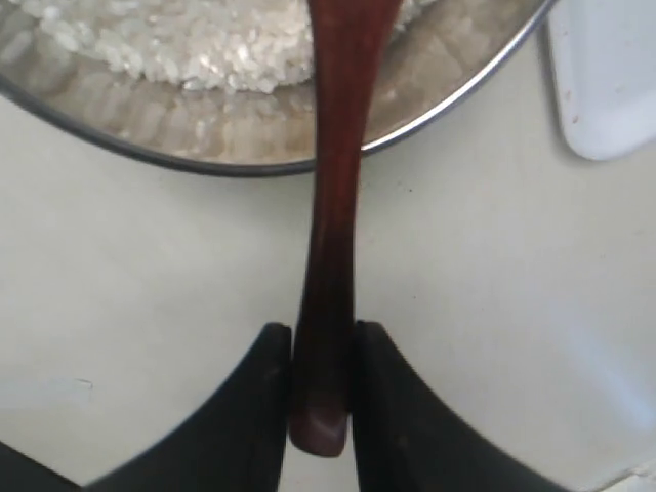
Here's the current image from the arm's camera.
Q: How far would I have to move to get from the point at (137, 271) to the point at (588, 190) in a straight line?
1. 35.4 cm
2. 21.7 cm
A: 2
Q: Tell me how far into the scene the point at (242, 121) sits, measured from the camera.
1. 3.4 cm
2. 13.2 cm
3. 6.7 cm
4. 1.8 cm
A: 2
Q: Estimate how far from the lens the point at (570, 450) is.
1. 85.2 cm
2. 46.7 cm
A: 2
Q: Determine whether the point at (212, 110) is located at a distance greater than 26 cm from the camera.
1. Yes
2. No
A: 2
